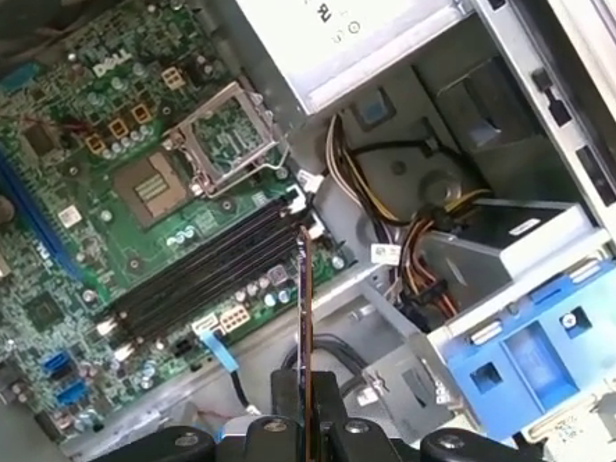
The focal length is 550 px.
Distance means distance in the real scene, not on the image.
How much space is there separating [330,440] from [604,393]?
0.181 meters

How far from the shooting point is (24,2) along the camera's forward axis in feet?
0.825

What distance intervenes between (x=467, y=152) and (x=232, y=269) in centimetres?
17.7

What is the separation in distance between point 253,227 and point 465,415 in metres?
0.181

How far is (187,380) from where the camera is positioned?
386mm

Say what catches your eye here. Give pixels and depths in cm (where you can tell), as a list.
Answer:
- ram [305, 317]
- green motherboard [99, 177]: 35.9 cm

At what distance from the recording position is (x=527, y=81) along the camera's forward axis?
0.226m

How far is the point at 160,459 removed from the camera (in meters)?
0.099

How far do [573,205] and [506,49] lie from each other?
0.072m

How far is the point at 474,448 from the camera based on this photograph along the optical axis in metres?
0.109

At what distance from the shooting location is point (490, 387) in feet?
0.768

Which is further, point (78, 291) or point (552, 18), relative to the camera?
point (78, 291)

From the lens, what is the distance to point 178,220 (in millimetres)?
366

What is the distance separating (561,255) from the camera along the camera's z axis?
0.236m

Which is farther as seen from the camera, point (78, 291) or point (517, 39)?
point (78, 291)

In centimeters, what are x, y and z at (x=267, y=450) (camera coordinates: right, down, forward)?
(-0.8, 4.2, 10.5)

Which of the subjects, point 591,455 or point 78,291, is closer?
point 591,455

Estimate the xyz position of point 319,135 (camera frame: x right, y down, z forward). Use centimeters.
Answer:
(0.7, -6.5, 37.8)
